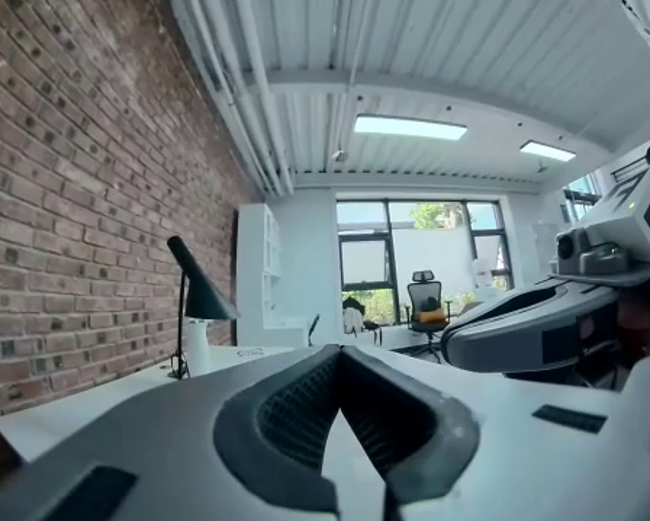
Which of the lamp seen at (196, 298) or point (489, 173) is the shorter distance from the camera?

The lamp seen at (196, 298) is nearer.

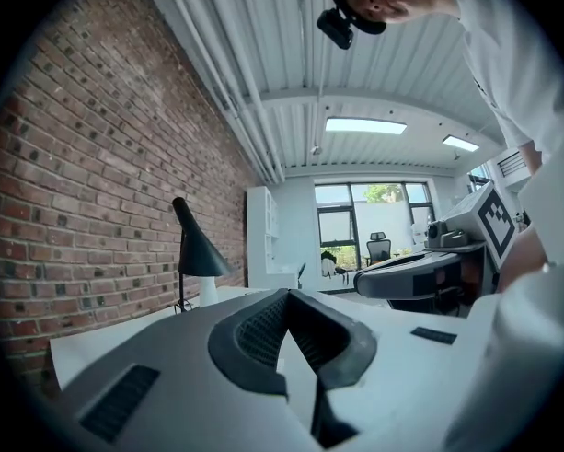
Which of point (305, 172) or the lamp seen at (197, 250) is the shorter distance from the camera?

The lamp seen at (197, 250) is nearer.

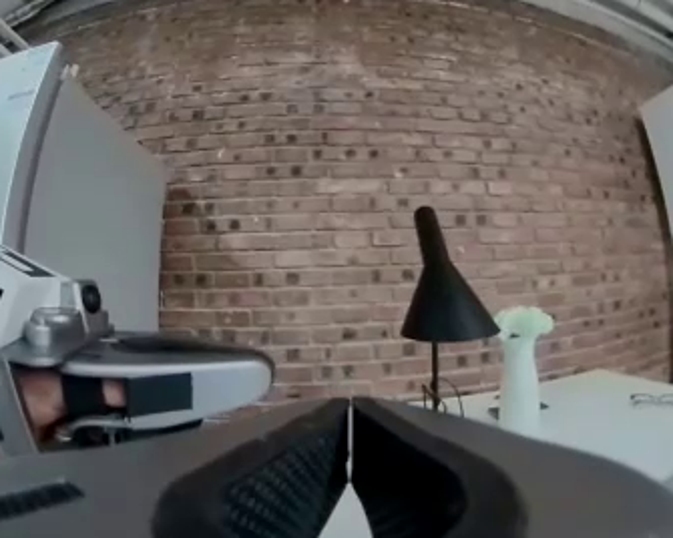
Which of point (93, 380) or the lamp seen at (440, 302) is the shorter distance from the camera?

Point (93, 380) is nearer.

